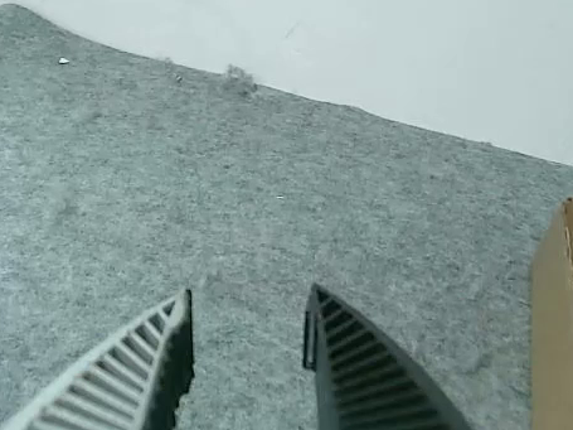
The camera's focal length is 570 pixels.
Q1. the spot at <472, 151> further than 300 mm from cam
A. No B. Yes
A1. B

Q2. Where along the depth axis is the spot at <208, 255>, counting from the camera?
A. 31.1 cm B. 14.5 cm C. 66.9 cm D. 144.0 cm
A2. A

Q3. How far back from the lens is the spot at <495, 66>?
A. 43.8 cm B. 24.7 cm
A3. A

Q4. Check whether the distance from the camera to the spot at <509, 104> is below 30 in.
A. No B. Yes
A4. B

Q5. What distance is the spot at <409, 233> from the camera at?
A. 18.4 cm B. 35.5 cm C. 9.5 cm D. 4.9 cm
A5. B

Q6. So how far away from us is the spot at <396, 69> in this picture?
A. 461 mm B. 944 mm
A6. A

